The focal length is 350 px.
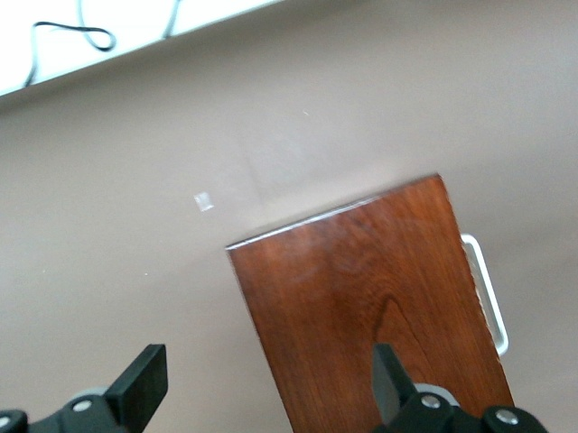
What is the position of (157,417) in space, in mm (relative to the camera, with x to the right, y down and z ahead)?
(-242, 355, 626)

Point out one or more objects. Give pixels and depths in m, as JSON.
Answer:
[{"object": "box", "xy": [378, 307], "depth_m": 0.397}]

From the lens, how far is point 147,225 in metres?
0.60

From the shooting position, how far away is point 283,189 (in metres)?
0.60

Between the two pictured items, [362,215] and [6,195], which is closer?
[362,215]

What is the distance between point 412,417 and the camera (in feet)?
0.32

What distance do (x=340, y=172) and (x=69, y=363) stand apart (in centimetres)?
59.2

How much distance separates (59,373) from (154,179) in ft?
1.29

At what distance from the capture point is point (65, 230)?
60.8 centimetres

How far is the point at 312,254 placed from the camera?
0.40 meters

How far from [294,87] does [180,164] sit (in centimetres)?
23.4

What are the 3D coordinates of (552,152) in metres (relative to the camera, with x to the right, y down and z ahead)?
(0.441, -0.114, 0.587)

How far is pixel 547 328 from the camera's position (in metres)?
0.61

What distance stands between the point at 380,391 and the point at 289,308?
0.870 feet

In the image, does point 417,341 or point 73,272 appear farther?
point 73,272

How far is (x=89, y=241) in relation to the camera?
60.9cm

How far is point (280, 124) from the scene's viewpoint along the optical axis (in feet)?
1.94
